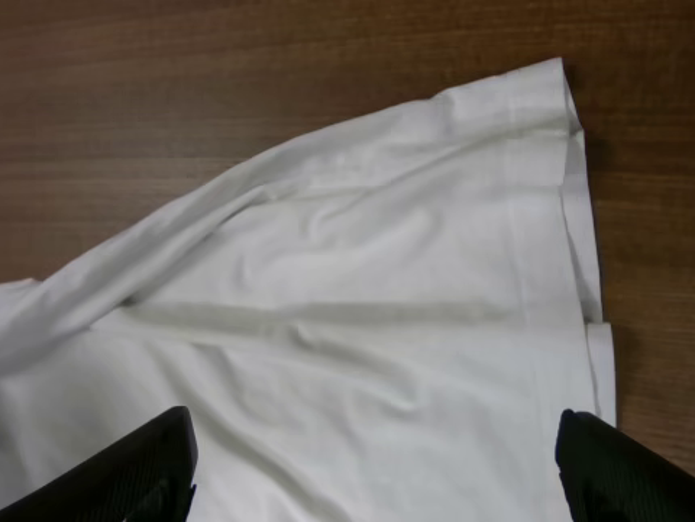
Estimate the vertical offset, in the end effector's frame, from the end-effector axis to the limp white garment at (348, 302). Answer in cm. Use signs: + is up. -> -5.3
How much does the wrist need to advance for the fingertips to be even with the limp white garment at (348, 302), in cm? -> 14.6
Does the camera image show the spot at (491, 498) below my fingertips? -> yes
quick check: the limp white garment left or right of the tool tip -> left
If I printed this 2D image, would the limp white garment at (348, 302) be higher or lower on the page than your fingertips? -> higher
